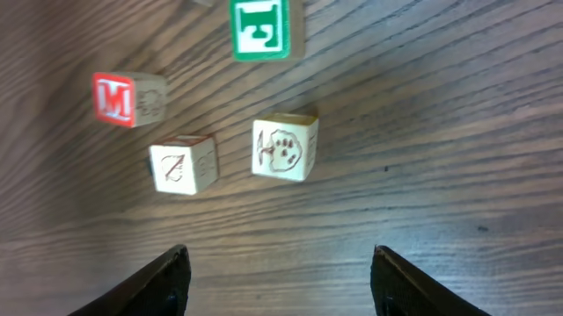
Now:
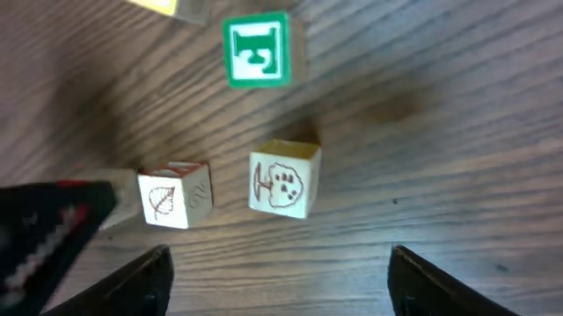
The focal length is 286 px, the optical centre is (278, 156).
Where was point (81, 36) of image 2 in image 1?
[96, 18]
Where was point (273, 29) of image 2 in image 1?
[274, 6]
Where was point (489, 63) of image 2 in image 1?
[471, 37]
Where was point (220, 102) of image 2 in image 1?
[225, 78]
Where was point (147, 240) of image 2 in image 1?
[157, 211]
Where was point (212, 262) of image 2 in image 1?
[217, 231]
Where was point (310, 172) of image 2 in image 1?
[309, 138]
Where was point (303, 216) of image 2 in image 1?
[302, 178]
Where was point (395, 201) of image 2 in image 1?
[386, 169]
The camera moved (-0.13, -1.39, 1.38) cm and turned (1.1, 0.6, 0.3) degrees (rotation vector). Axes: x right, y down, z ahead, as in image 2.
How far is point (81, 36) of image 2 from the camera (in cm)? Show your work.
Same point in image 1: (96, 18)
Lens distortion: small
Without the rotation = (96, 18) rotated by (-1.1, -0.6, -0.3) degrees = (93, 25)
Disparity in x = 93 - 81 = 12 px
Pixels from centre = 93 - 278 = -185 px
Depth = (focal length * move right - pixels from centre * move ahead) / disparity = (286 * (-0.13) - (-185) * 1.38) / 12 = (-37.18 - (-255.3)) / 12 = 218.12 / 12 = 18.2 cm
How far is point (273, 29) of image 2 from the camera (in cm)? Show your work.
Same point in image 1: (274, 6)
Lens distortion: small
Without the rotation = (274, 6) rotated by (-1.1, -0.6, -0.3) degrees = (270, 13)
Disparity in y = 13 - 29 = -16 px
Pixels from centre = 13 - 156 = -143 px
Depth = (focal length * move down - pixels from centre * move ahead) / disparity = (286 * (-1.39) - (-143) * 1.38) / (-16) = (-397.54 - (-197.34)) / (-16) = -200.2 / (-16) = 12.5 cm
